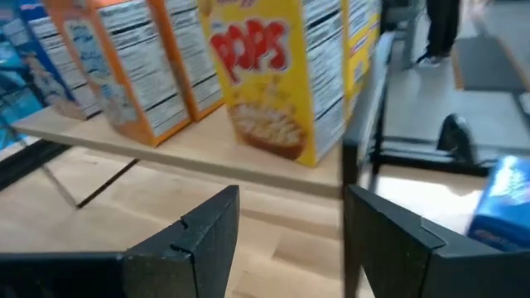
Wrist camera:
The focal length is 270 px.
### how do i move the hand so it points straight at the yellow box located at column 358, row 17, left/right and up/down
1.7 inches to the right and 2.9 inches up

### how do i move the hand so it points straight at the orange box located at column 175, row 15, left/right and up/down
3.2 inches to the left and 3.1 inches up

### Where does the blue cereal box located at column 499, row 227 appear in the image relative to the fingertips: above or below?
below

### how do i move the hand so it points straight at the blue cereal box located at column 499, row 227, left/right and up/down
4.7 inches to the right and 1.5 inches down

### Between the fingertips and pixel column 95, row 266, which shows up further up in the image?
the fingertips

